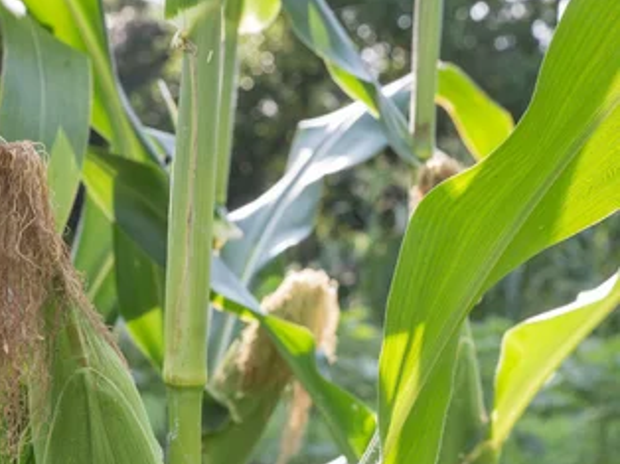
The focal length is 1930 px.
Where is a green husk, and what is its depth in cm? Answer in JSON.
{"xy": [79, 457], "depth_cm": 72.5}
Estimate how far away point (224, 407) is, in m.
0.924
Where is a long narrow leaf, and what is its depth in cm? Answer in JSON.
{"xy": [46, 103], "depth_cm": 84.6}
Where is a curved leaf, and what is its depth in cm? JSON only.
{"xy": [328, 36], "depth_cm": 92.4}
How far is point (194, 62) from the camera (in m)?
0.754
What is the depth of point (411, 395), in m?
0.735
